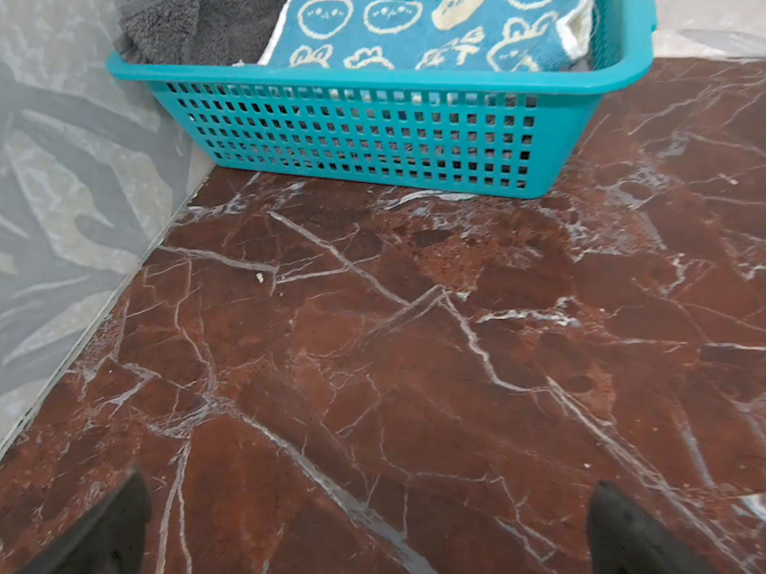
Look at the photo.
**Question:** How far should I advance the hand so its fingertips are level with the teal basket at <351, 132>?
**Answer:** 24.8 centimetres

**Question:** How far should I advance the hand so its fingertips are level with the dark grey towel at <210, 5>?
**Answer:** 36.0 centimetres

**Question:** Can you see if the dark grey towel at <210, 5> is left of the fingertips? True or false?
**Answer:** true

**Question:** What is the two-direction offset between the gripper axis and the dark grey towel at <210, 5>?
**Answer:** 12.2 centimetres to the left / 9.1 centimetres up

